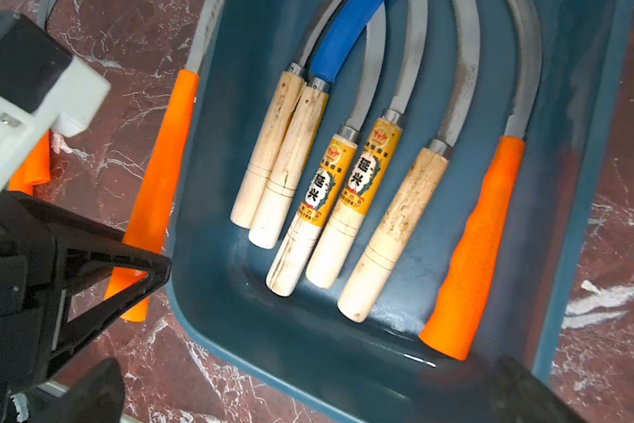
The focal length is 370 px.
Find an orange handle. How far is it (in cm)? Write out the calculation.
Pixel: (449, 331)
Edge pixels: (441, 352), (524, 147)
Apparent span = √((524 − 441)² + (352 − 147)²) = 221 px
Actual span ≈ 14.2 cm
Depth = focal length × actual span ÷ apparent span = 370 × 14.2 ÷ 221 = 23.8 cm
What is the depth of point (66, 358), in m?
0.175
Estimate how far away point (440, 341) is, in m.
0.249
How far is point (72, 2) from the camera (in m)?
0.454
